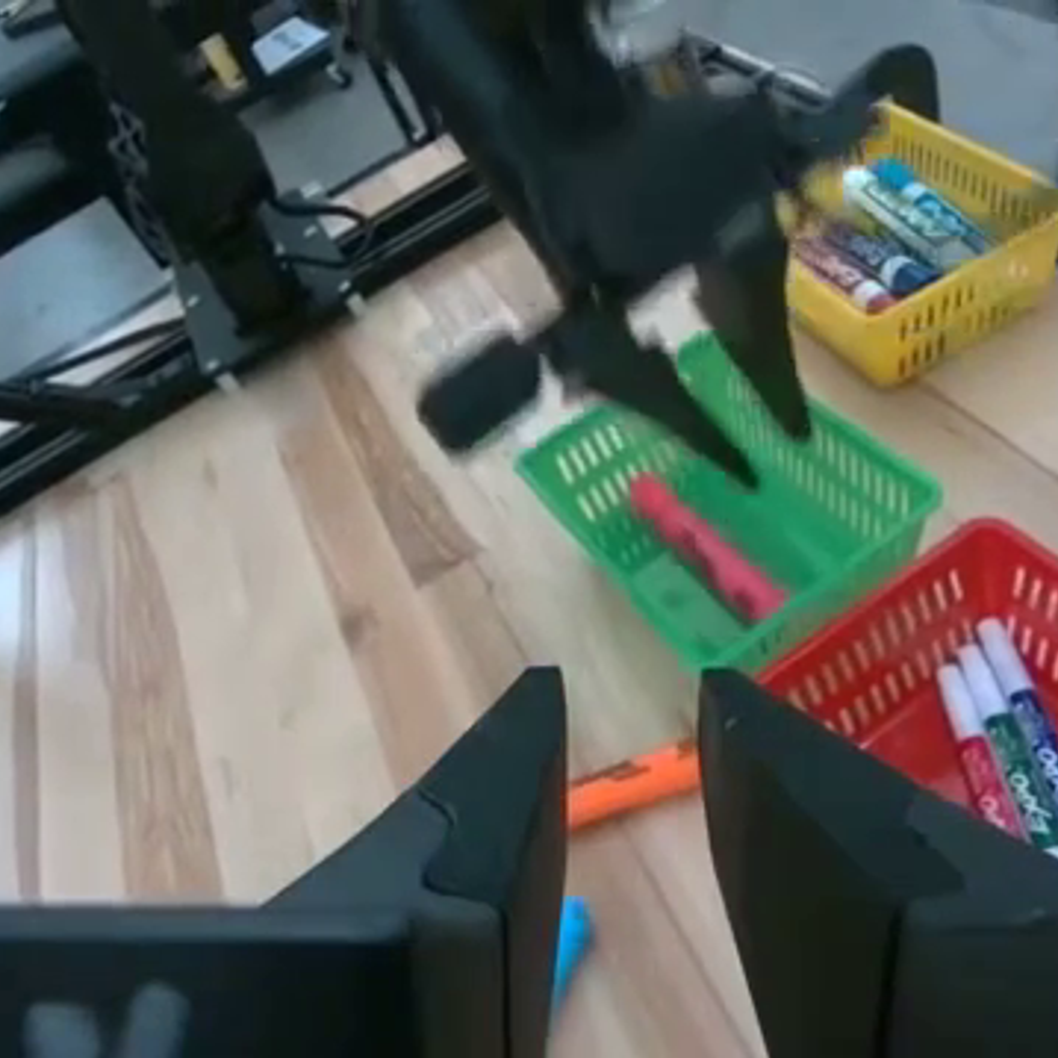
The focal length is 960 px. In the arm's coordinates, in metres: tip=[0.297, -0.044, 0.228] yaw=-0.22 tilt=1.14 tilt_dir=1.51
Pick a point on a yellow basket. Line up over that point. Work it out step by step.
Yellow basket: pixel (926, 243)
Where the gripper would land: below the picture
Error right in the picture: about 0.118 m
Error up in the picture: about 0.365 m
Picture right, in the arm's axes = (cos(yaw), sin(yaw)) = (cos(-0.22), sin(-0.22)) = (0.976, -0.218)
Picture up, in the arm's axes = (-sin(yaw), cos(yaw)) = (0.218, 0.976)
Move = error right * picture right + error up * picture up = 0.118 * (0.976, -0.218) + 0.365 * (0.218, 0.976) = (0.195, 0.331) m
Goal = tip + move = (0.297, -0.044) + (0.195, 0.331) = (0.492, 0.287) m
Distance to move = sqrt(0.195^2 + 0.331^2) = 0.384 m
Lined up before moving (within 0.02 m)? 0.384 >= 0.02, so no
